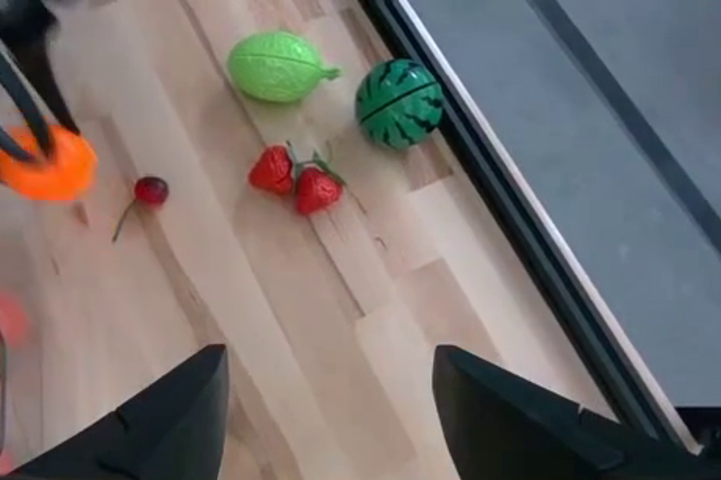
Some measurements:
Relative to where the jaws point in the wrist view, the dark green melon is 4.7 cm up.
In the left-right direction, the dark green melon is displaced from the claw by 6.0 cm to the right.
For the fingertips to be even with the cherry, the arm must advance 25.1 cm.
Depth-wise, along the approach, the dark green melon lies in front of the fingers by 26.9 cm.
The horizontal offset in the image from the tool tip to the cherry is 11.0 cm to the left.
